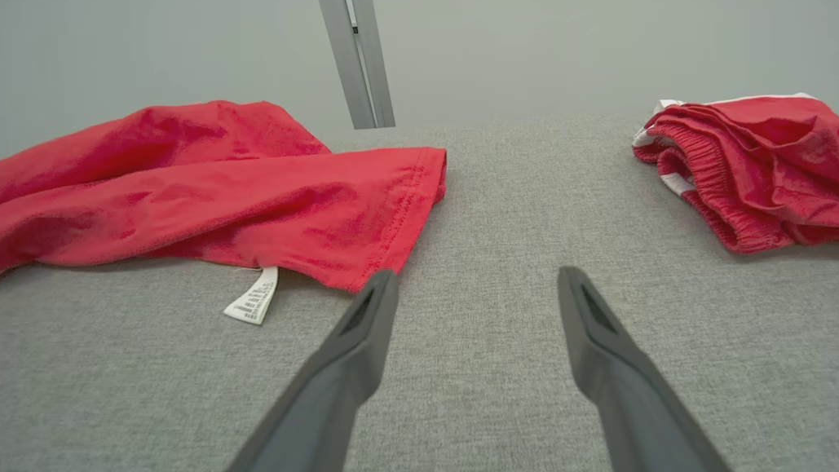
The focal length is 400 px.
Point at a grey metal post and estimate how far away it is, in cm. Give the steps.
Pixel: (345, 38)
Endpoints: (331, 45), (379, 36)
Size in the image = sqrt((379 - 331)^2 + (45 - 36)^2) = 49 px
Real size: about 7.6 cm
Depth = focal length * real size / size in the image = 400 * 7.6 / 49 = 62.0 cm
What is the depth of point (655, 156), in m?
0.285
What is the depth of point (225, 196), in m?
0.251
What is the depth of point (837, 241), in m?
0.215
